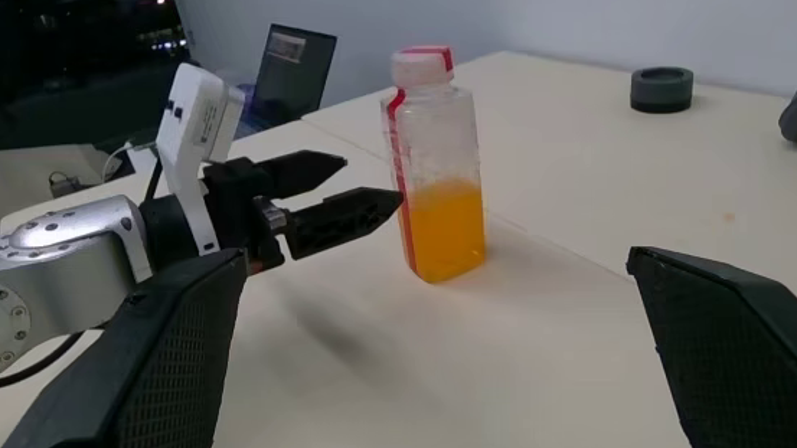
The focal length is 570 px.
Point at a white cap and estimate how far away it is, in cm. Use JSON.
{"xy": [420, 66], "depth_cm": 35.6}
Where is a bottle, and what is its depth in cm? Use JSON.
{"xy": [428, 117], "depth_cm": 36.2}
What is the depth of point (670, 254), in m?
0.093
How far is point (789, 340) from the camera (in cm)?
6.5
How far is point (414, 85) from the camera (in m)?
0.361
